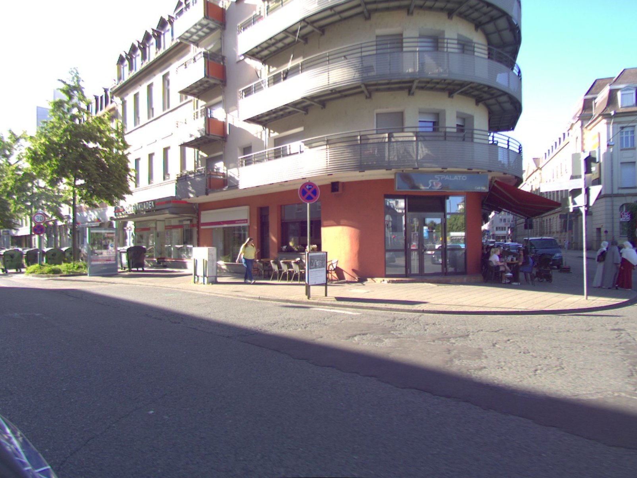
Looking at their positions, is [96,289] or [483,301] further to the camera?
[96,289]

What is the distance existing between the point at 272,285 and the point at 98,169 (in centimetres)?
1445

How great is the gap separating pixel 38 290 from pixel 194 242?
25.4ft

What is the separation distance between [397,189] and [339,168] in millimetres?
2064

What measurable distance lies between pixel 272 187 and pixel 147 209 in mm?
12031

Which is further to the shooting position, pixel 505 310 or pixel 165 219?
pixel 165 219

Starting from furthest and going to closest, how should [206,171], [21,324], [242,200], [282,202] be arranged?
[206,171]
[242,200]
[282,202]
[21,324]

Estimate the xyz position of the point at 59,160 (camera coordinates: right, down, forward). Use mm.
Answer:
(-14509, -4268, 22507)

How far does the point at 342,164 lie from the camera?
13451 mm

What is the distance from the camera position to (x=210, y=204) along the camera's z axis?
20967mm

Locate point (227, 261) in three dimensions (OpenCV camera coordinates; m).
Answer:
(-5.27, 1.28, 23.12)

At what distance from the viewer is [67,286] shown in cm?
1920

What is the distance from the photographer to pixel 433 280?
48.4 feet

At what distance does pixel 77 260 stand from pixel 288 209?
549 inches

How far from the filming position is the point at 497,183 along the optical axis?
14862 mm

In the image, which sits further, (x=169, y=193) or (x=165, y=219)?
(x=169, y=193)

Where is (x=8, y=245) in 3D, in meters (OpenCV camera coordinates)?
(-48.50, 1.05, 62.94)

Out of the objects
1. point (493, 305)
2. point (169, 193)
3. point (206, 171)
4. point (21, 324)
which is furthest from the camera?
point (169, 193)

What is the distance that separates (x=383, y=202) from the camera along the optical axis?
14379 millimetres

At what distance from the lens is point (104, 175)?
23.5 m

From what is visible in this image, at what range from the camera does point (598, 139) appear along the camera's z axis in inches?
2062

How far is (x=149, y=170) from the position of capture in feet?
90.7

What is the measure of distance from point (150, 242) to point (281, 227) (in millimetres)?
16006
